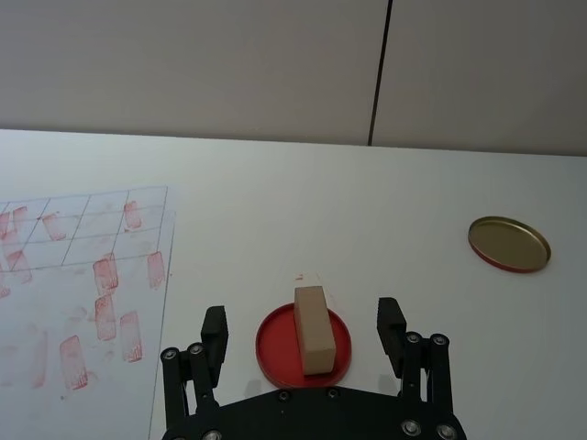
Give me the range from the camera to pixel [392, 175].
around 38.5 centimetres
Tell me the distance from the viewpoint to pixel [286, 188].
around 37.0 centimetres
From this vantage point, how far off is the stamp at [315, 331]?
around 21.7 centimetres
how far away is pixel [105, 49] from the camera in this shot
around 38.3 centimetres
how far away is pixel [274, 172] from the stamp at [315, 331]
around 21.0 centimetres
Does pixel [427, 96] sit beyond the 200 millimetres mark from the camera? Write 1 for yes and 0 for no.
1
